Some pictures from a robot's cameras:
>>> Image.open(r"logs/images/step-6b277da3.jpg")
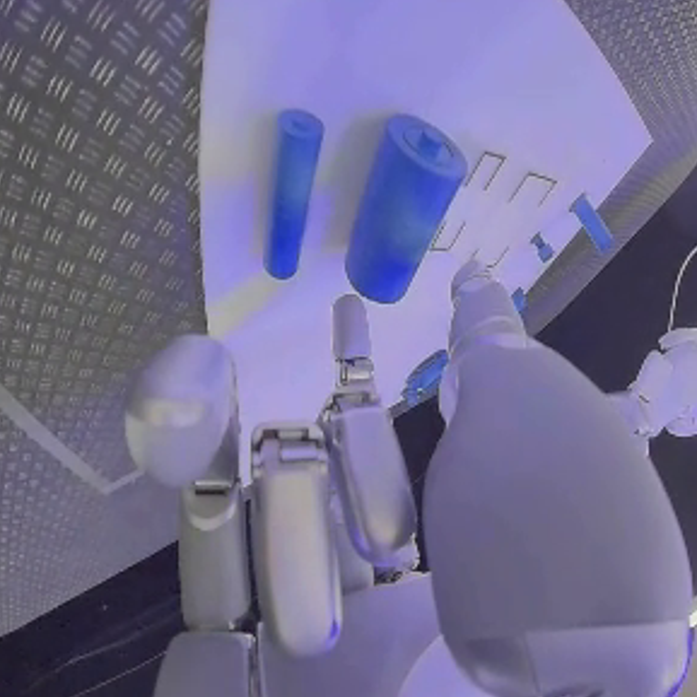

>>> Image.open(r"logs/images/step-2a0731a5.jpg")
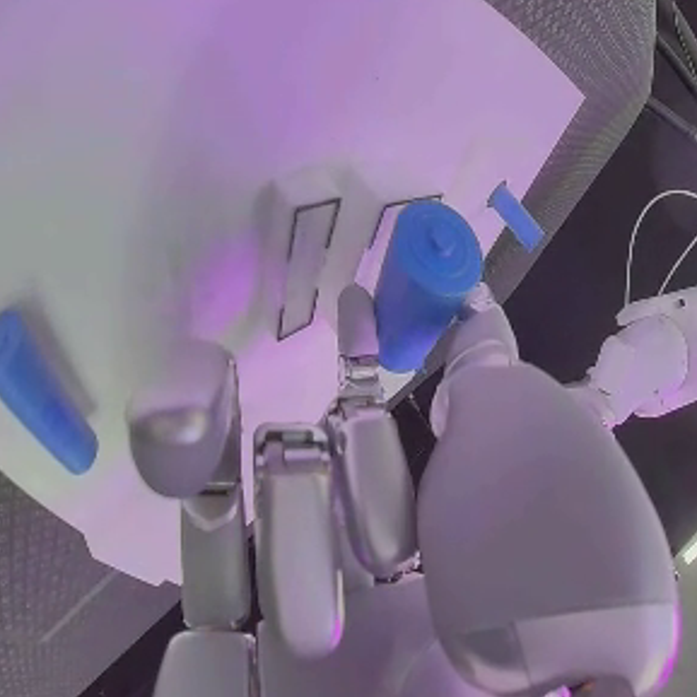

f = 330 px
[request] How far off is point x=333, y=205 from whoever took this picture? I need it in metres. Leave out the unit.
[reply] 0.106
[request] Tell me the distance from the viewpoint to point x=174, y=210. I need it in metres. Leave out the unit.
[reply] 0.081
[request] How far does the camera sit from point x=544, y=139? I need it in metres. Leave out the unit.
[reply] 0.209
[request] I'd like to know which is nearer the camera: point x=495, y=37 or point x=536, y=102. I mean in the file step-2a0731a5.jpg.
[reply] point x=495, y=37
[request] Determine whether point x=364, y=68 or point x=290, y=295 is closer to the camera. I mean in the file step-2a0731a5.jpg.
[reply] point x=364, y=68
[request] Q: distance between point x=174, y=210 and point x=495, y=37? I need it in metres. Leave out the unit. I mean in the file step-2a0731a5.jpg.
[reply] 0.133
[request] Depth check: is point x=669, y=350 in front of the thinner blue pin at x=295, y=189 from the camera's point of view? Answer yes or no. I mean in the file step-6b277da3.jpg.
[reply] no
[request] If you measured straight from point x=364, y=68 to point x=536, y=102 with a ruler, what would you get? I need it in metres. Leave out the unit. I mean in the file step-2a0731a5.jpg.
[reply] 0.146
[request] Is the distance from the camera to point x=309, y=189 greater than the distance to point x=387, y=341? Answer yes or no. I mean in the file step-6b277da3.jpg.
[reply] no
